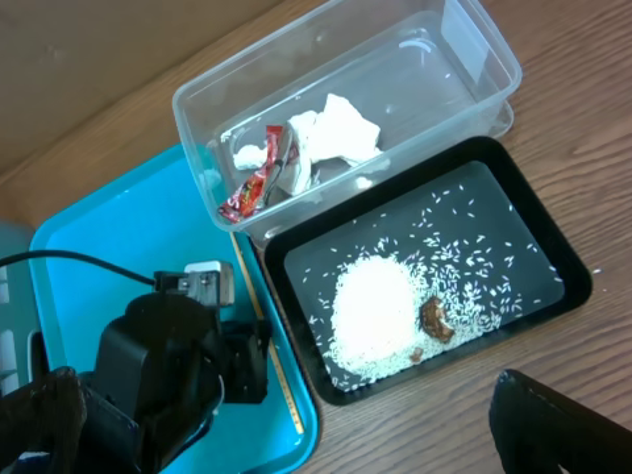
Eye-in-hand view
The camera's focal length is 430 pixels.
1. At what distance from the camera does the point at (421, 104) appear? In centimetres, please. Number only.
50.1
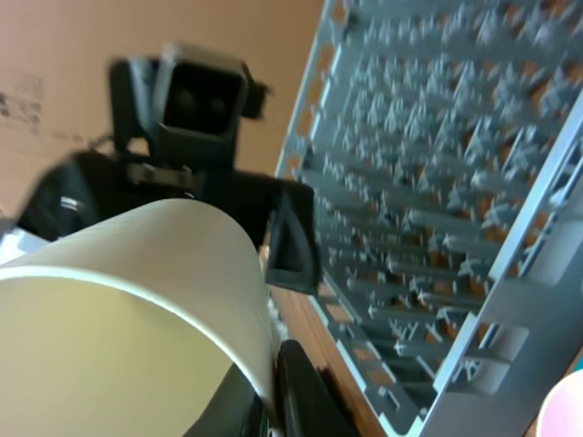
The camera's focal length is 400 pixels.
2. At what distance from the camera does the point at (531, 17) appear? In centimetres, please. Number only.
37.4
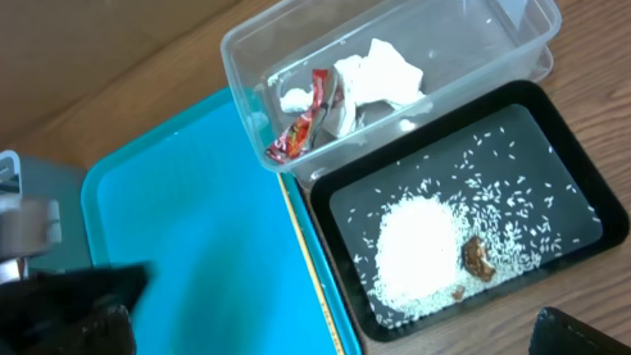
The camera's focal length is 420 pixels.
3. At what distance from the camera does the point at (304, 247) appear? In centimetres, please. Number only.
49.0
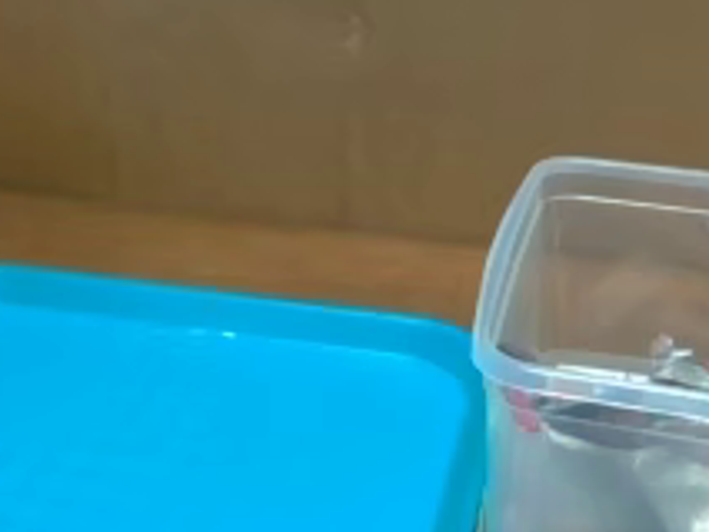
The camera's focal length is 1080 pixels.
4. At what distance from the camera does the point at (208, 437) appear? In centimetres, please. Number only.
44.8
